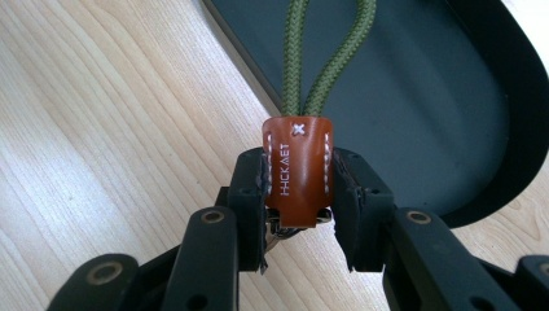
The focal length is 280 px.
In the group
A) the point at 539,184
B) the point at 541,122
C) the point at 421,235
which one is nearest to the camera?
the point at 421,235

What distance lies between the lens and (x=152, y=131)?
0.193 meters

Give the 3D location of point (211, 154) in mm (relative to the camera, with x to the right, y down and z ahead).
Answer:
(-43, 0, 194)

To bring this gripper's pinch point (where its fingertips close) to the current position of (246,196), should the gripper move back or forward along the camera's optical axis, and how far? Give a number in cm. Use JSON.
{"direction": "back", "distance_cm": 3.9}

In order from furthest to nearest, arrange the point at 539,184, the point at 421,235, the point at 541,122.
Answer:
the point at 539,184 > the point at 541,122 > the point at 421,235

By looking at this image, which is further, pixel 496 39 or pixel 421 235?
pixel 496 39

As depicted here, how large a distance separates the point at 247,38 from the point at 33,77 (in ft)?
0.495

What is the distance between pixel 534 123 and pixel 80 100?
1.009ft

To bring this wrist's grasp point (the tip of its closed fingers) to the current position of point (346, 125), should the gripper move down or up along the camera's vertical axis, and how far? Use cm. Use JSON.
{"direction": "up", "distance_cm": 2.8}

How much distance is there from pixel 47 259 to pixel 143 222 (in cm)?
6.5

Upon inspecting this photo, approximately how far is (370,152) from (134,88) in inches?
6.74

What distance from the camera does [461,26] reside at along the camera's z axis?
0.679ft

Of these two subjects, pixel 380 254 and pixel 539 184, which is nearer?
pixel 380 254

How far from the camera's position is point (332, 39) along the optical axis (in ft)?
0.668

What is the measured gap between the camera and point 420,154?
0.199 meters

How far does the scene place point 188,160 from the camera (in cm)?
19.3

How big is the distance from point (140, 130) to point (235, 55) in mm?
84

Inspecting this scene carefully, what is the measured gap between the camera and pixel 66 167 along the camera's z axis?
7.42 inches

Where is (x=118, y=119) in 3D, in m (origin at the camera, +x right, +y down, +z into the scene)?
(-0.107, -0.024, 0.193)

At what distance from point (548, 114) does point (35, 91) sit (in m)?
0.341

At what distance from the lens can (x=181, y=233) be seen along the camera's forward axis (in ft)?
0.617

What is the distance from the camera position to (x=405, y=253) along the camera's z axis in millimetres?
62

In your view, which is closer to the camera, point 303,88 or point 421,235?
point 421,235

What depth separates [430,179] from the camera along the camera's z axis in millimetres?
197

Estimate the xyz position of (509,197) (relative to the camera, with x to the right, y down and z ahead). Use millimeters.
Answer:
(144, 26, 170)

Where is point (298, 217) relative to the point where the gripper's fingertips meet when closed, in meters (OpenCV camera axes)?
(-0.001, 0.014, -0.020)

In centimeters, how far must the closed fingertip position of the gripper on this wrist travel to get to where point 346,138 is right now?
9.7
